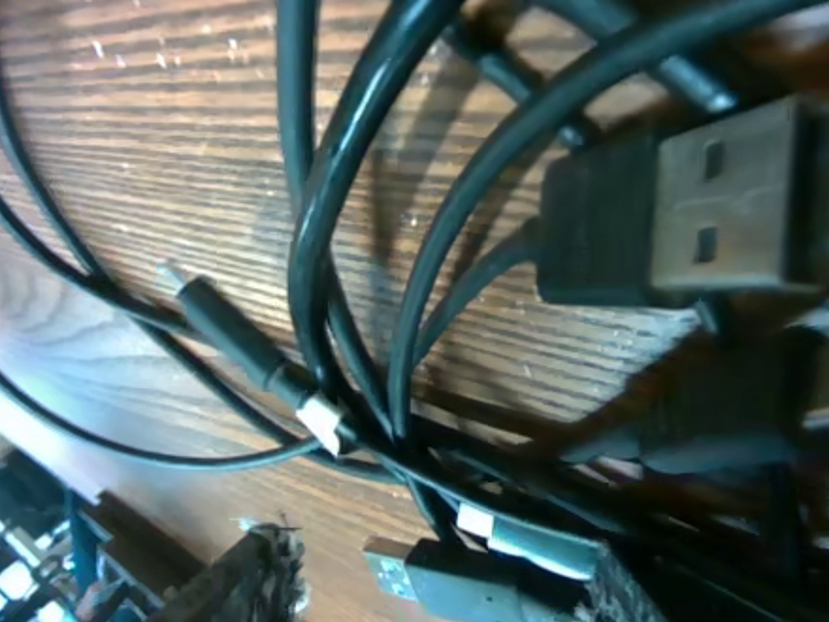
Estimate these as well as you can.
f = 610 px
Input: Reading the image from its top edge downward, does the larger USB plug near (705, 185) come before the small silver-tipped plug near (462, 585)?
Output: Yes
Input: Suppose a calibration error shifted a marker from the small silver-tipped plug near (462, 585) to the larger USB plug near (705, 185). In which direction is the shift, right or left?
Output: Right
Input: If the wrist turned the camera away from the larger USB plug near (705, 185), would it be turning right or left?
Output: Left
